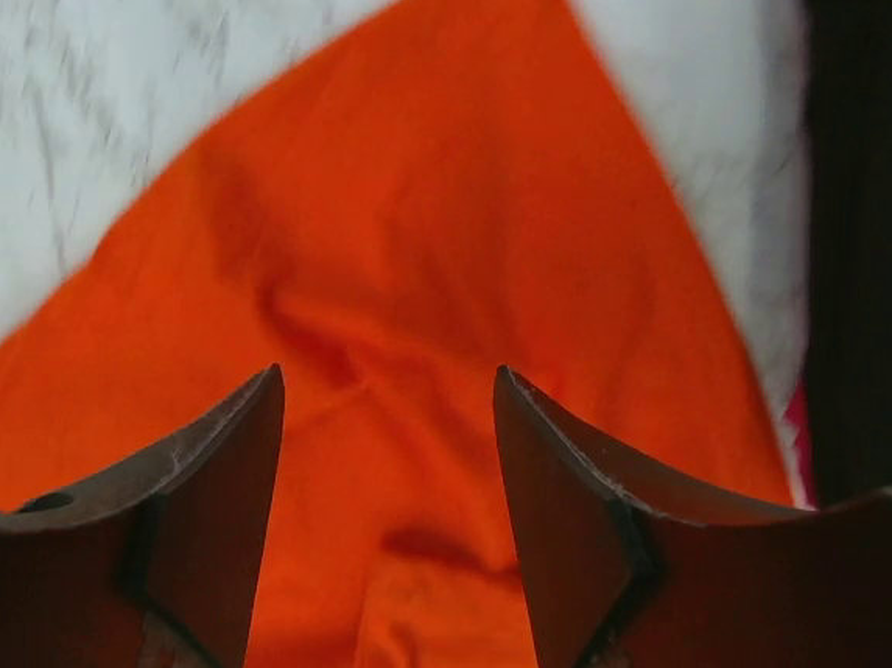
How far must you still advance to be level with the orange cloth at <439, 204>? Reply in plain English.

83 mm from the fingertips.

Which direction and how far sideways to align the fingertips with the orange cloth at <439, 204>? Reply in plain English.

Should be 18 mm to the right.

